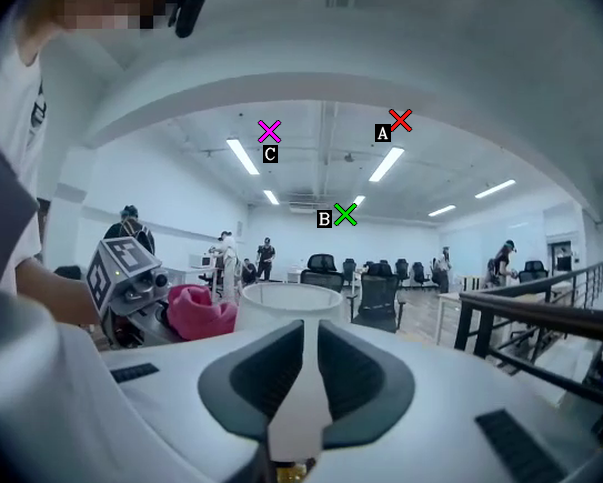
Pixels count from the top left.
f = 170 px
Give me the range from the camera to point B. Roughly 5.24 metres
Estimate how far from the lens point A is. Roughly 2.16 metres
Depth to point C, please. Roughly 2.71 metres
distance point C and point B Roughly 3.45 metres
